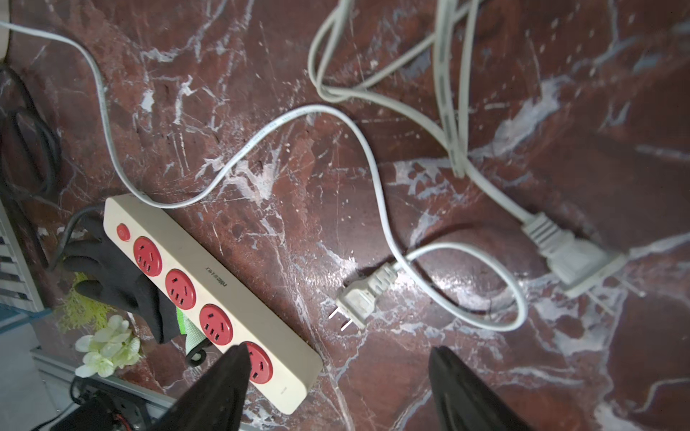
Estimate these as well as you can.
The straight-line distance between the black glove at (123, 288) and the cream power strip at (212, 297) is 17.5 cm.
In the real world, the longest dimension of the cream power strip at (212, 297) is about 24.4 cm.
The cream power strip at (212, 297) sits 20.3 cm from the camera.
